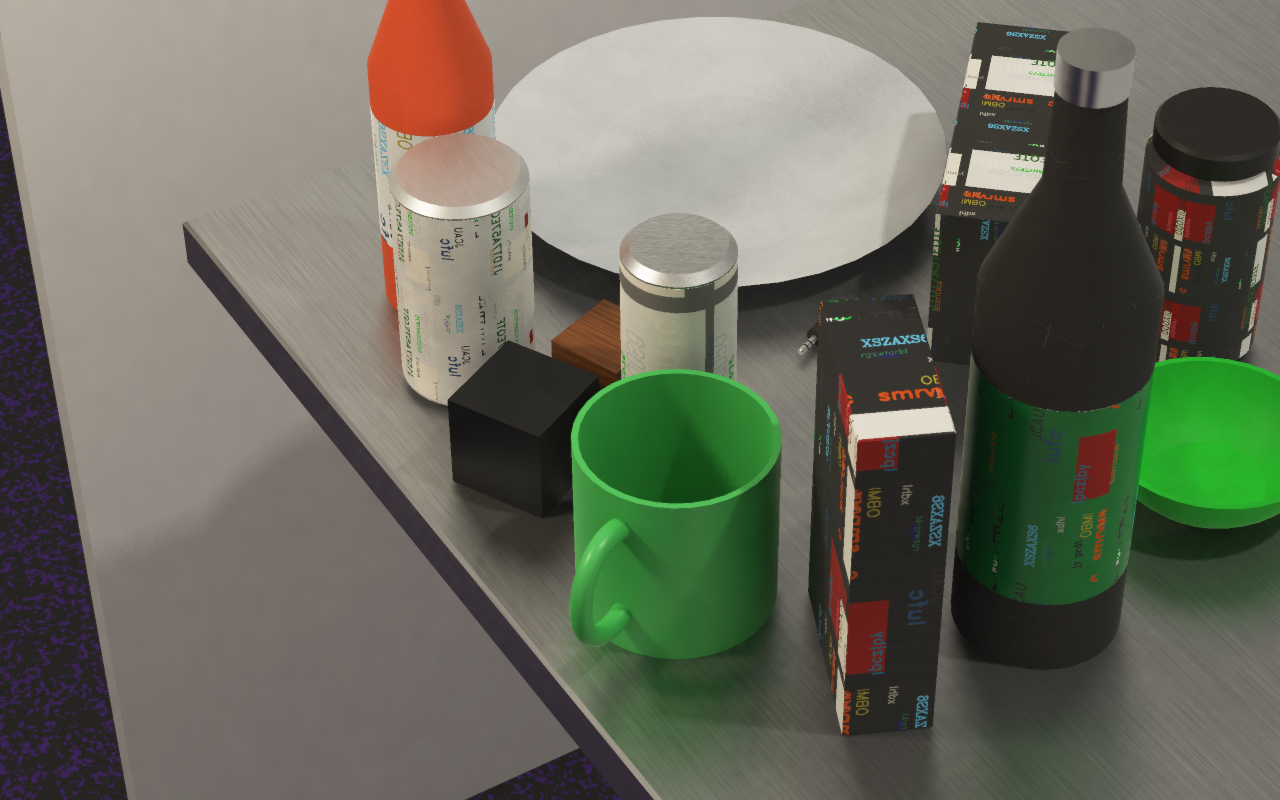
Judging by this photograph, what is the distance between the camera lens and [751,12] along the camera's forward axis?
202.3 cm

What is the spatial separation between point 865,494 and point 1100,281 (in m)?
0.126

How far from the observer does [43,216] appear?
1802 mm

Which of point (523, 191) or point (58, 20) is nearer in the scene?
point (523, 191)

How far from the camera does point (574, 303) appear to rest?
59.34 inches

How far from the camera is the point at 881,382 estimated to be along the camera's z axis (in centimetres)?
119.7

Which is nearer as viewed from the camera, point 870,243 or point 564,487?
point 564,487

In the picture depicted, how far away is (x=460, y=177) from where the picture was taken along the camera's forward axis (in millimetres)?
1384

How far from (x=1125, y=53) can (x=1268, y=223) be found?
0.985ft

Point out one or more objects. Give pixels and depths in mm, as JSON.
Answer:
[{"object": "plate", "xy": [725, 142], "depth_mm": 1605}, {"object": "bottle", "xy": [1059, 386], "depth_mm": 1203}]

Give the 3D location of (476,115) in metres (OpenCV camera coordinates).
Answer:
(-0.078, -0.136, 1.426)

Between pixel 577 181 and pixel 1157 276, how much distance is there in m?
0.447

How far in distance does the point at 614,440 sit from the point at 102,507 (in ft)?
2.347

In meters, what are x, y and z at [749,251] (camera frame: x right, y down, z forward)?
(0.056, -0.076, 1.529)

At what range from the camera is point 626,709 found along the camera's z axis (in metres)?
1.293

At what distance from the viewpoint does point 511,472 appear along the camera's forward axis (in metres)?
1.379

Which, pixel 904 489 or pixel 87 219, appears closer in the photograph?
pixel 904 489

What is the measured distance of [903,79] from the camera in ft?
5.311
